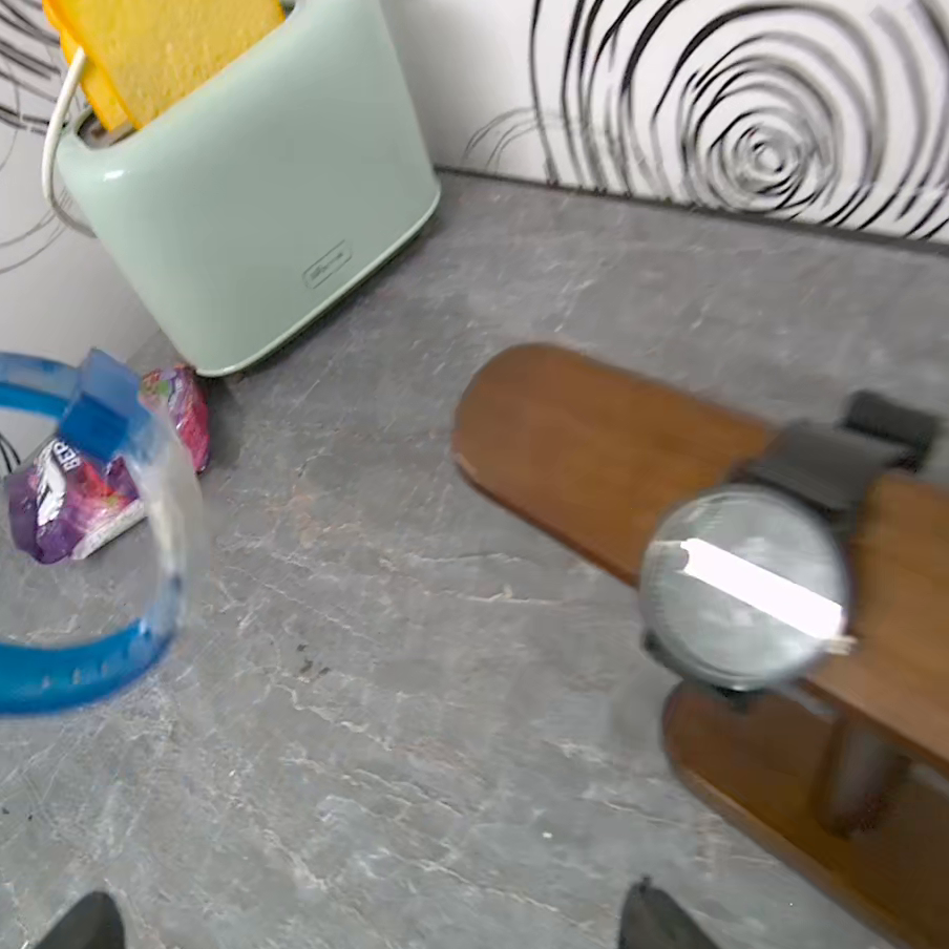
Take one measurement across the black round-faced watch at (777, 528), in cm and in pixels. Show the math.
Real span ≈ 5.7 cm
Edges: (714, 686), (819, 424)
Span in pixels = sqrt((819 - 714)^2 + (686 - 424)^2) = 282 px
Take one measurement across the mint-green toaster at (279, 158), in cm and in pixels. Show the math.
Real span ≈ 21.9 cm
Edges: (122, 272), (401, 72)
Span in pixels = sqrt((401 - 122)^2 + (272 - 72)^2) = 343 px
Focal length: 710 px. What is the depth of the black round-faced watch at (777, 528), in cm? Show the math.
Distance from the camera = focal length * real span / span in pixels = 710 * 5.7 / 282 = 14.4 cm
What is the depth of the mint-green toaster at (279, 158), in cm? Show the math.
Distance from the camera = focal length * real span / span in pixels = 710 * 21.9 / 343 = 45.3 cm
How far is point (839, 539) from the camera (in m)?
0.14
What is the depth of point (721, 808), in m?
0.26
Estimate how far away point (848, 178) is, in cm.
40.6
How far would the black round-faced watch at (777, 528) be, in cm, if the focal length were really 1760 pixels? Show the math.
Distance from the camera = focal length * real span / span in pixels = 1760 * 5.7 / 282 = 35.6 cm
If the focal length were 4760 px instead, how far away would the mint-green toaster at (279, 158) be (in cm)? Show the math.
Distance from the camera = focal length * real span / span in pixels = 4760 * 21.9 / 343 = 303.9 cm
